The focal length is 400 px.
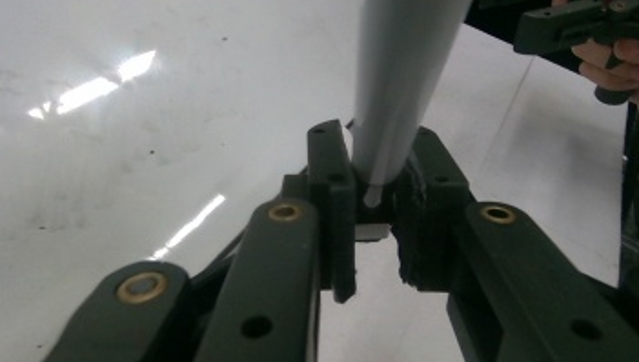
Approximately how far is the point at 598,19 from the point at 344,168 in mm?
198

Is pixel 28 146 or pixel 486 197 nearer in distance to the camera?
pixel 28 146

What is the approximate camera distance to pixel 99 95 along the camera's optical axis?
151 mm

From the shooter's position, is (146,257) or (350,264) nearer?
(350,264)

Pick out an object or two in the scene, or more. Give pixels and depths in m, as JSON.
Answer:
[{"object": "grey marker", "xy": [403, 75], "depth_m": 0.061}]

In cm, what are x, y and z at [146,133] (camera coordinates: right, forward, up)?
(-6.8, 15.9, 1.8)

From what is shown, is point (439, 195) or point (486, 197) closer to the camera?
point (439, 195)

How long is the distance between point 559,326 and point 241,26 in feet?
0.633

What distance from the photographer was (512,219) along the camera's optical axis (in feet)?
0.246

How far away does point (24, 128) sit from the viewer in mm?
134

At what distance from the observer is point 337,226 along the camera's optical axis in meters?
0.084

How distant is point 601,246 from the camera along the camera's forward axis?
0.262 meters

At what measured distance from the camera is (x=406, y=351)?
18.9 centimetres

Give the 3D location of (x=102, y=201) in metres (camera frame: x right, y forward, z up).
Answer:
(-0.077, 0.145, -0.007)

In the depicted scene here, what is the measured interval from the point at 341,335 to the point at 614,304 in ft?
0.470

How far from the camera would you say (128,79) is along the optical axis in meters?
0.159

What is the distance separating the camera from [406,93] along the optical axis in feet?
0.215

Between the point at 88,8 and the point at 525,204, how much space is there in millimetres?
276
